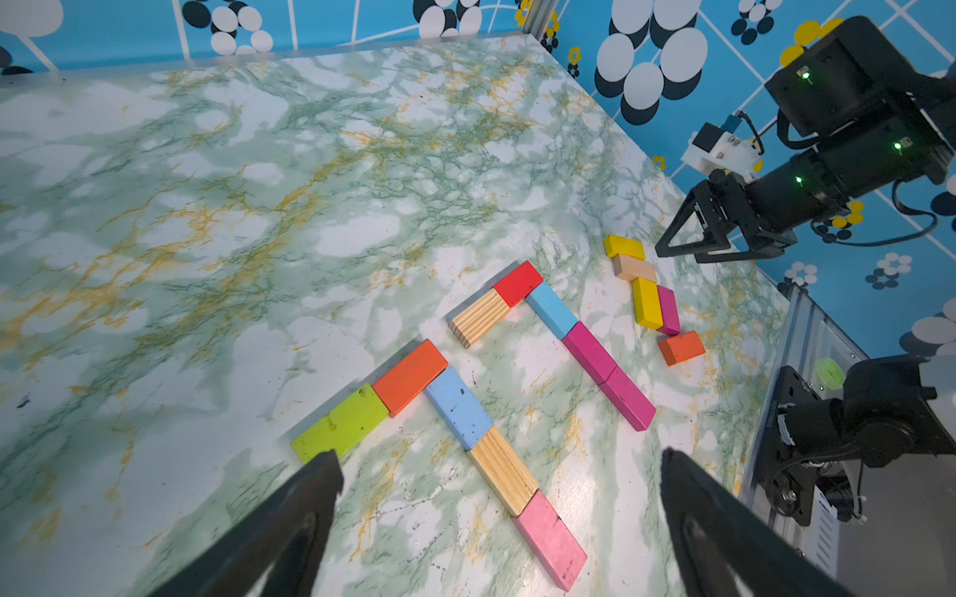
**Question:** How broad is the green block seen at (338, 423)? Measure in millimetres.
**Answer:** The green block seen at (338, 423): about 30 mm.

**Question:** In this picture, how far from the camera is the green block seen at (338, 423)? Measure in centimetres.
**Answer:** 24.5 cm from the camera.

